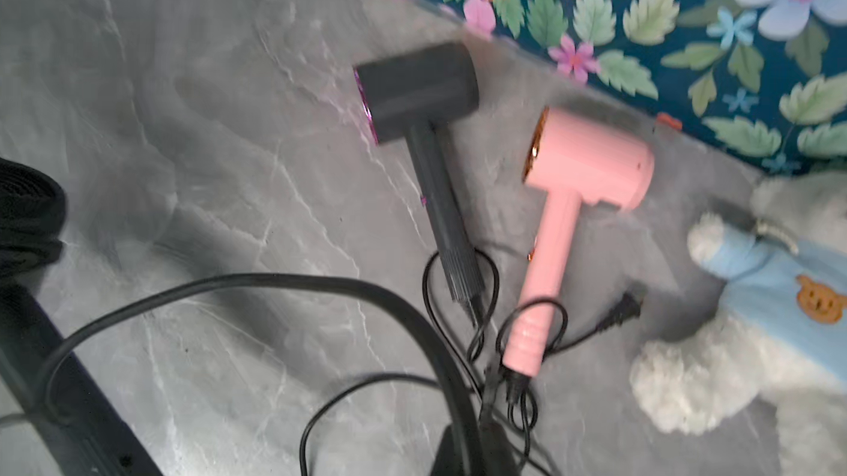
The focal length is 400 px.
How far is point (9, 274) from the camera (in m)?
0.260
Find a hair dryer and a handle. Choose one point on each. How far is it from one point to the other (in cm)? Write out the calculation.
Hair dryer: at (417, 89), depth ≈ 38.1 cm
Handle: at (457, 254), depth ≈ 38.3 cm
Gap in the image plane ≈ 15.0 cm
Depth gap = 38.3 - 38.1 = 0.2 cm
Distance = √(gap in the image plane² + depth gap²) = √(15.0² + 0.2²) = 15.0 cm
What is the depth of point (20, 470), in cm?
34.7
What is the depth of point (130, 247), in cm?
39.9
